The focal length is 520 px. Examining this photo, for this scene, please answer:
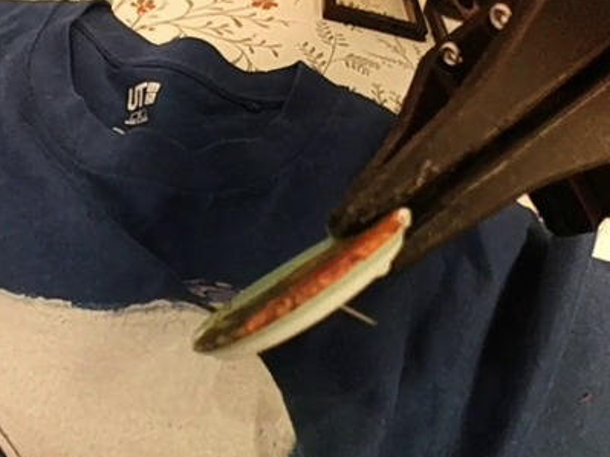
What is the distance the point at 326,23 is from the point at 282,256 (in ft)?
0.607

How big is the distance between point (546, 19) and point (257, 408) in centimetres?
13.0

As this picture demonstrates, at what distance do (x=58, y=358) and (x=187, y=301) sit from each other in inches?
1.85

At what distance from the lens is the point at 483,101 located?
3.44 inches

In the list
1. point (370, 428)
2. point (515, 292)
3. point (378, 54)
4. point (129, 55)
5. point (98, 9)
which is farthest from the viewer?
point (378, 54)

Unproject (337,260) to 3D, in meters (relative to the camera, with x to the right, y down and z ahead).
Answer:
(0.005, 0.005, 0.079)

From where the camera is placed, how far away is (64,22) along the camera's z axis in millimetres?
247

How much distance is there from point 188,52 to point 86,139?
76 mm

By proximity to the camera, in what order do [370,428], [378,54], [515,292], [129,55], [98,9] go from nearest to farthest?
[370,428], [515,292], [129,55], [98,9], [378,54]

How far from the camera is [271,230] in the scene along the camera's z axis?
0.194 metres

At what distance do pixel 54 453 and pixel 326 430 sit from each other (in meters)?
0.083

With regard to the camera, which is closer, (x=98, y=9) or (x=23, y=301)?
(x=23, y=301)

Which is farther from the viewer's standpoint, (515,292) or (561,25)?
(515,292)

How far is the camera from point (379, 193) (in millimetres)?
88

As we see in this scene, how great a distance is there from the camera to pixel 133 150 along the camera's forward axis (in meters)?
0.204

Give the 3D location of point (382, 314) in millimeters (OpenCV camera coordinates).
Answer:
(27, 30, 179)

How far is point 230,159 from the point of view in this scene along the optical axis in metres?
0.211

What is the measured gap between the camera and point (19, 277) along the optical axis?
16.1 cm

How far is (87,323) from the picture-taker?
0.513 ft

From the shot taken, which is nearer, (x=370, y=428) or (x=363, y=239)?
(x=363, y=239)

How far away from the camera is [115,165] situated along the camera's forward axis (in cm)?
19.6

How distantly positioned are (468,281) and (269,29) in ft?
0.608

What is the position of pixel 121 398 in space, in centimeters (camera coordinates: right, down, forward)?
(-5.5, 5.0, 14.4)
